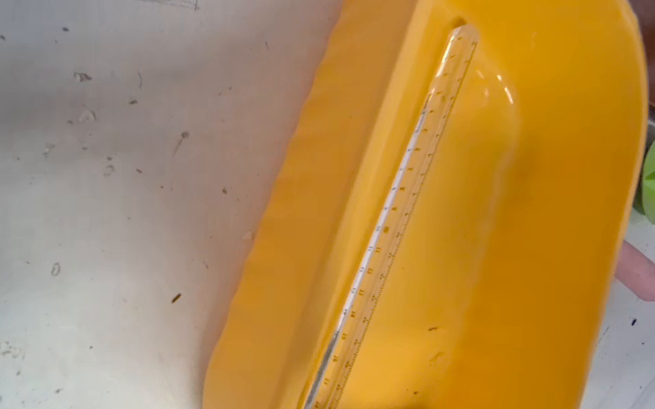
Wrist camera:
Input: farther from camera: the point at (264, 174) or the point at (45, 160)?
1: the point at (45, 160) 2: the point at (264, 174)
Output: 2
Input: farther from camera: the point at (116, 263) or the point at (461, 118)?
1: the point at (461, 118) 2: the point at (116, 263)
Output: 1
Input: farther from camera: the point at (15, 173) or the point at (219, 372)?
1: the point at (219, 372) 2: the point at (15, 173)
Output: 1
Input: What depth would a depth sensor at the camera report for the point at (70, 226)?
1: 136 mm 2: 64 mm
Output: 1
